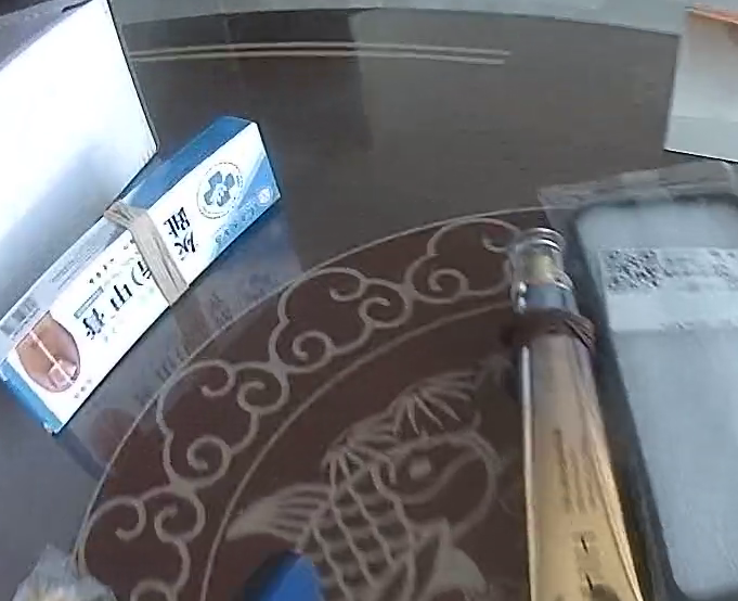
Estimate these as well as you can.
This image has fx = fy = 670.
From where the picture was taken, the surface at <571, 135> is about 29.4 cm away.
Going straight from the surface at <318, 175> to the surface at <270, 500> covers 16.1 cm.
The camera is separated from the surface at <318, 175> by 30.6 cm.
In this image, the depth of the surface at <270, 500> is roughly 19.5 cm.
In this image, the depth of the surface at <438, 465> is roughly 19.1 cm.
